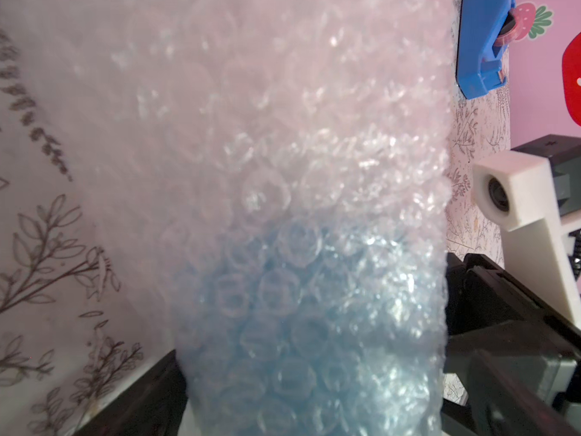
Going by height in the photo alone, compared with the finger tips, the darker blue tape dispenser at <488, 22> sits higher.
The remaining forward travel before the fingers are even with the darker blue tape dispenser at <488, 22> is 299 millimeters.
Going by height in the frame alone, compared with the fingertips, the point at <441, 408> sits lower.
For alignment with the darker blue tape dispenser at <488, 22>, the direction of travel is right.
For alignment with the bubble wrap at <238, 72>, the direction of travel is left.
